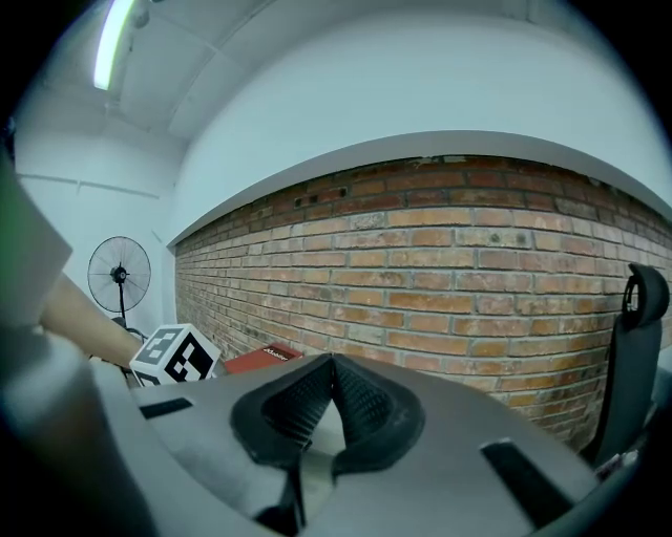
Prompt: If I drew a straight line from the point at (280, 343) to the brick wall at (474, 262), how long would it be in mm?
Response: 721 mm

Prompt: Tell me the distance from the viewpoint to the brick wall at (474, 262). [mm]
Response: 328 mm

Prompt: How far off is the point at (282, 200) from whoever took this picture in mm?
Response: 622 mm

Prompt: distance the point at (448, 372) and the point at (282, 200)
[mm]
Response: 837 mm

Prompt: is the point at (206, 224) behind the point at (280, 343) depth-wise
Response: yes

